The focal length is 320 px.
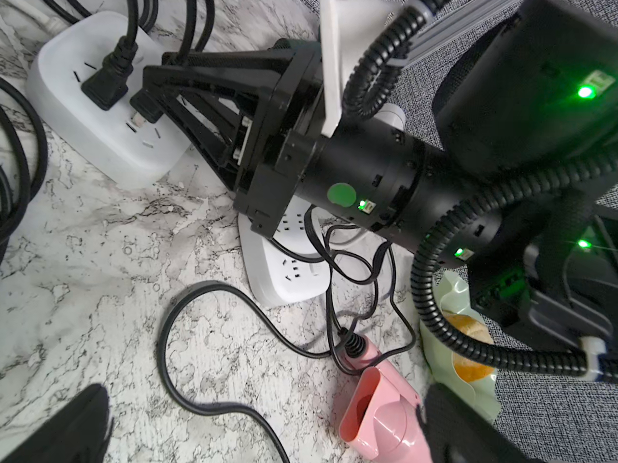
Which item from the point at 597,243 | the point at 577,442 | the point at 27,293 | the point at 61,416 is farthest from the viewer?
the point at 577,442

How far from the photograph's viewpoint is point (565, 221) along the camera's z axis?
160 millimetres

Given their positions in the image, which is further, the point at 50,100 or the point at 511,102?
the point at 50,100

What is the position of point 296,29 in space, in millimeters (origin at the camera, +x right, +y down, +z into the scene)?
(-22, -298, 497)

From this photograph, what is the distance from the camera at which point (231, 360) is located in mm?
247

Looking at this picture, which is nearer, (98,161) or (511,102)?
(511,102)

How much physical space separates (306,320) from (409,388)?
0.16m

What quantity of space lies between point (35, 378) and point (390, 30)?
0.22 meters

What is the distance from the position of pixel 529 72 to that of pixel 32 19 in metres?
0.27

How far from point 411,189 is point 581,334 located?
0.315ft

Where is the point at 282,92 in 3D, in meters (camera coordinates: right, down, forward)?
(-0.012, -0.059, 0.143)

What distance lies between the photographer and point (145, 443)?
0.18 metres

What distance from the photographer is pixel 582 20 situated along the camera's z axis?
0.11 metres

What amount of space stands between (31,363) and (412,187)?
0.675 ft

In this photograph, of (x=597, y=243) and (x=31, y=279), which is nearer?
(x=31, y=279)

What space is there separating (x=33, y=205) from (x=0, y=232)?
0.094 feet

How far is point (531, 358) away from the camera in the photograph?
0.17 meters

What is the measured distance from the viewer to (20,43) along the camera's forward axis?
0.550ft

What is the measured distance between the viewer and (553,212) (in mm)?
163

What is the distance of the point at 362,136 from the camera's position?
162mm

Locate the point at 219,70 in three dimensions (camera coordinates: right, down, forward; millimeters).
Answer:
(-44, -74, 149)

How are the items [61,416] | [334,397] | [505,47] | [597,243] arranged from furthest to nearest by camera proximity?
[334,397] > [597,243] > [505,47] > [61,416]

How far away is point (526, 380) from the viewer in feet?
2.33
